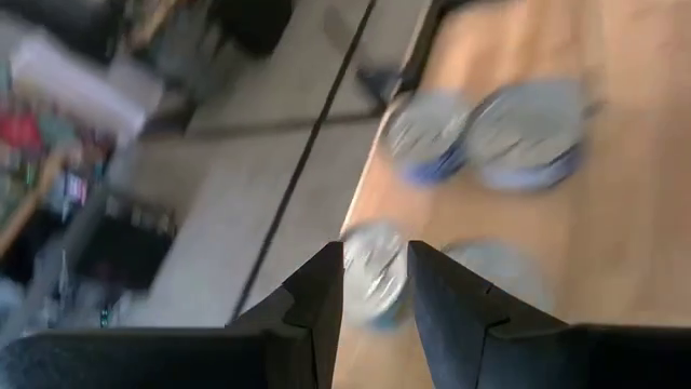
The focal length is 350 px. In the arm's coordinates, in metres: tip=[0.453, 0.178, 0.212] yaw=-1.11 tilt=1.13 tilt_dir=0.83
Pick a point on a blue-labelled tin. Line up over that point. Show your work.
Blue-labelled tin: pixel (425, 117)
Where the gripper would land: (545, 372)
Offset right in the image ≈ -0.018 m
Offset up in the image ≈ 0.201 m
Image right, in the arm's axes = (cos(yaw), sin(yaw)) = (cos(-1.11), sin(-1.11)) = (0.445, -0.896)
Image up, in the arm's axes = (-sin(yaw), cos(yaw)) = (0.896, 0.445)
Move = offset right * image right + offset up * image up = -0.018 * (0.445, -0.896) + 0.201 * (0.896, 0.445) = (0.172, 0.106) m
New position = tip + move = (0.453, 0.178) + (0.172, 0.106) = (0.625, 0.284) m
Length of the move = sqrt(0.172^2 + 0.106^2) = 0.202 m
Lined up already (within 0.02 m)? 0.202 >= 0.02, so no
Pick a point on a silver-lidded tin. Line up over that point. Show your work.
Silver-lidded tin: pixel (526, 120)
Where the gripper would land: (545, 372)
Offset right in the image ≈ 0.054 m (measured in the arm's xy plane; from this camera angle, the point appears left of the landing spot)
Offset up in the image ≈ 0.152 m
Image right, in the arm's axes = (cos(yaw), sin(yaw)) = (cos(-1.11), sin(-1.11)) = (0.445, -0.896)
Image up, in the arm's axes = (-sin(yaw), cos(yaw)) = (0.896, 0.445)
Move = offset right * image right + offset up * image up = 0.054 * (0.445, -0.896) + 0.152 * (0.896, 0.445) = (0.160, 0.019) m
New position = tip + move = (0.453, 0.178) + (0.160, 0.019) = (0.613, 0.197) m
Length of the move = sqrt(0.160^2 + 0.019^2) = 0.161 m
Lined up already (within 0.02 m)? 0.161 >= 0.02, so no
